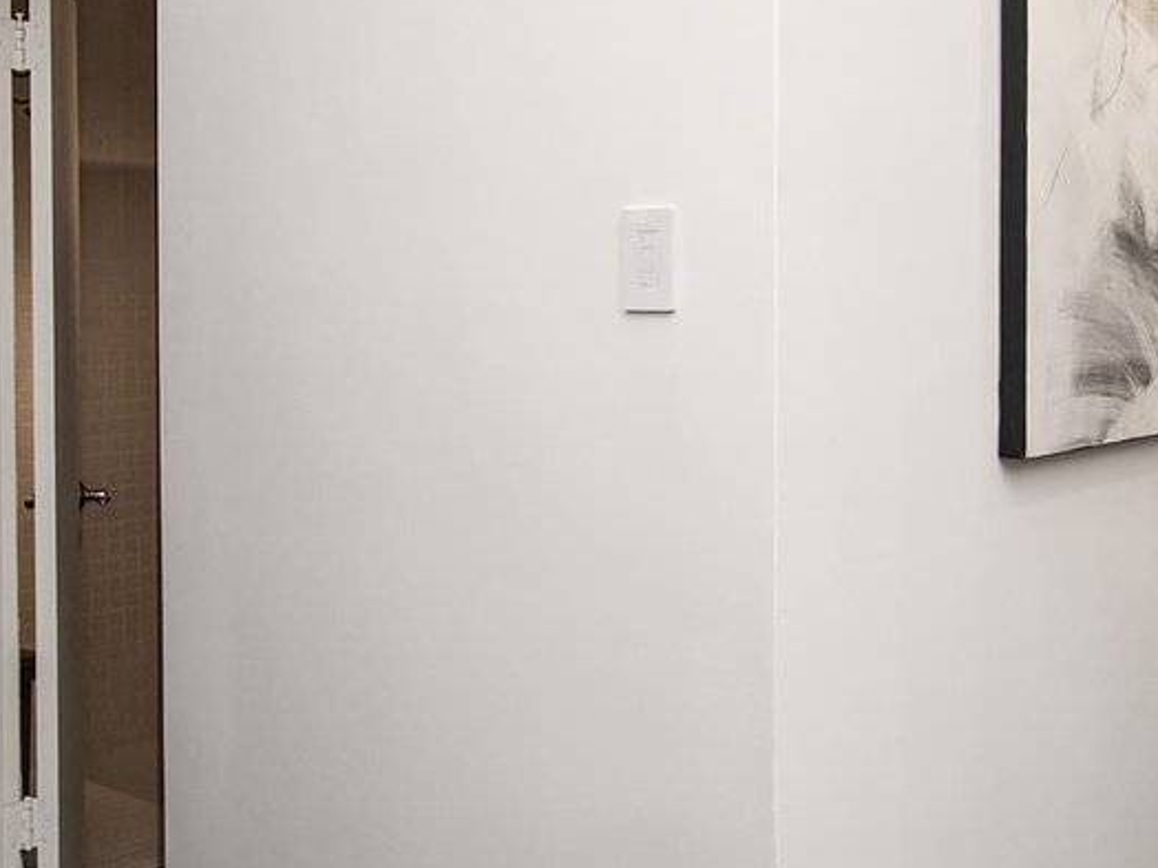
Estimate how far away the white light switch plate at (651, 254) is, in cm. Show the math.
Edge pixels: (648, 205), (648, 317)
Actual span: about 12.7 cm
Apparent span = 317 - 205 = 112 px
Focal length: about 1600 px
Distance = focal length * actual span / apparent span = 1600 * 12.7 / 112 = 181.4 cm
